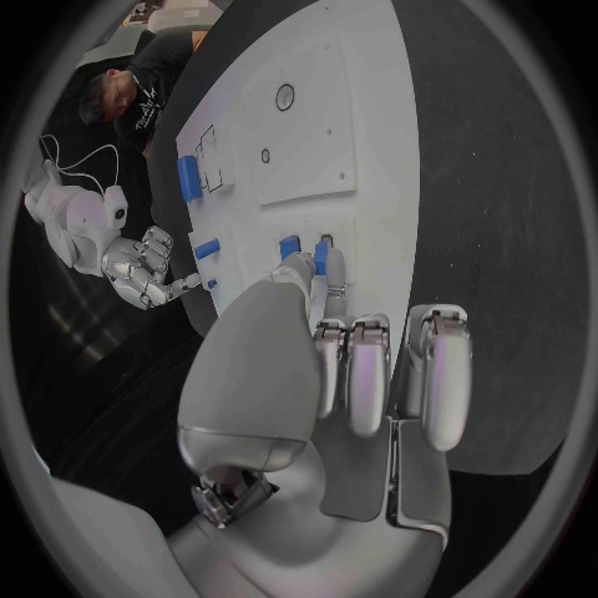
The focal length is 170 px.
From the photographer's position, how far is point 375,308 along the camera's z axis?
15.6 centimetres

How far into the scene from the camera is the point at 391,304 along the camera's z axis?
14.6cm

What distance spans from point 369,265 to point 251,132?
0.542 ft

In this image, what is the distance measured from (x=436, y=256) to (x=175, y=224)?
0.55m

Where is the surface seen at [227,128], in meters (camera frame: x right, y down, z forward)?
(-0.094, -0.175, 0.161)

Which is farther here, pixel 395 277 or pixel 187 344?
pixel 187 344

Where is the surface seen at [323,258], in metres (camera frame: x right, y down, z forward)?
(0.018, -0.027, 0.135)

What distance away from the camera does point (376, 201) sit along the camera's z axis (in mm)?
118

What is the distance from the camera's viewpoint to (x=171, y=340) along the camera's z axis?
3.774 ft

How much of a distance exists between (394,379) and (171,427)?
1.10 meters

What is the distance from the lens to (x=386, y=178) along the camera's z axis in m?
0.11

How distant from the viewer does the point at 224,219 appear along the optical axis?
9.06 inches

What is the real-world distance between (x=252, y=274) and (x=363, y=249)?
162 mm

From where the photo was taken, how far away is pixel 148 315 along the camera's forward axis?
3.147ft

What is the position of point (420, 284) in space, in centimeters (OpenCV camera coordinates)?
(10.4, -1.1, 12.6)

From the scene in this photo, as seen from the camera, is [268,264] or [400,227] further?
[268,264]

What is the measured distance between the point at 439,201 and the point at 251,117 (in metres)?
0.19

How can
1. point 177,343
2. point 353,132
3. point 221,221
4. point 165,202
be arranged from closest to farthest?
point 353,132
point 221,221
point 165,202
point 177,343

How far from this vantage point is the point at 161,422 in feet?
2.21

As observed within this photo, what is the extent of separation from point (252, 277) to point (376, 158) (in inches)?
7.90

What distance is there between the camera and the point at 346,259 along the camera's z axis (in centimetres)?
14.6

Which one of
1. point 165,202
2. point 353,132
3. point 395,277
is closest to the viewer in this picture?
point 353,132

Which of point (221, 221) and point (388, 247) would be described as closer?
point (388, 247)
